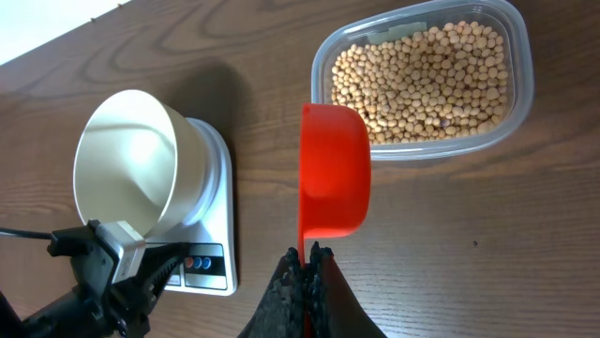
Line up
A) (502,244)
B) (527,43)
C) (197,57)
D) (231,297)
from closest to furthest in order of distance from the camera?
(527,43) → (502,244) → (231,297) → (197,57)

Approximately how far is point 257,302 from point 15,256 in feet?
1.790

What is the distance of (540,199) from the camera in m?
0.249

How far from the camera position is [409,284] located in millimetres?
284

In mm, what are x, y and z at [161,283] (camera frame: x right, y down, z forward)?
(-156, 133, 348)

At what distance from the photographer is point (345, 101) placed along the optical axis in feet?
0.890

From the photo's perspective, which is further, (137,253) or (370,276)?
(370,276)

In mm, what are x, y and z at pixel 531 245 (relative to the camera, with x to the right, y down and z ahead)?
(192, 64, 248)

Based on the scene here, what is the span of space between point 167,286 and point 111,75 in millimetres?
364

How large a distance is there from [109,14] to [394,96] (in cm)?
54.3

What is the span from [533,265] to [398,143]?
14.8 cm

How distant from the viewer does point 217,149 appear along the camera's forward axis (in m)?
0.366

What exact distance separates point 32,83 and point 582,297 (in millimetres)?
904

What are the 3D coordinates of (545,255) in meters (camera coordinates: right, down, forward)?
(0.200, 0.071, 0.243)

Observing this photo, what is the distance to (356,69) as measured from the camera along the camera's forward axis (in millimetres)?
270

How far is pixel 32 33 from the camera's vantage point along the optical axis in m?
0.585

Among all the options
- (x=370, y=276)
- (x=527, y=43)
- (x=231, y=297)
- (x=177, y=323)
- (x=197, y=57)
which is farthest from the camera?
(x=197, y=57)

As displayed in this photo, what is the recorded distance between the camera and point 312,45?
35.5 cm

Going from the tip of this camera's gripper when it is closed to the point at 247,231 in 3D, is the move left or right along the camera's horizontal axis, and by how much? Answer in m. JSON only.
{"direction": "left", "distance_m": 0.059}

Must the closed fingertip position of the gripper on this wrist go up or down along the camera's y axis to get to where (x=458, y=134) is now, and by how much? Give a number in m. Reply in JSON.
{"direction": "up", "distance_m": 0.060}

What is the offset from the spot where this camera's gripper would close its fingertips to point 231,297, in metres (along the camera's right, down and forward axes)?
(-0.079, 0.121, 0.270)

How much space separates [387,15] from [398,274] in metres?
0.231

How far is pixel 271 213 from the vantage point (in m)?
0.354

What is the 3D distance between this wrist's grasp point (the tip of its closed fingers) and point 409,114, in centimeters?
19.5

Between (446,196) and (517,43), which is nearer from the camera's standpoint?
(517,43)

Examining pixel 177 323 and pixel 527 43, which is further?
pixel 177 323

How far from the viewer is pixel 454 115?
0.237 meters
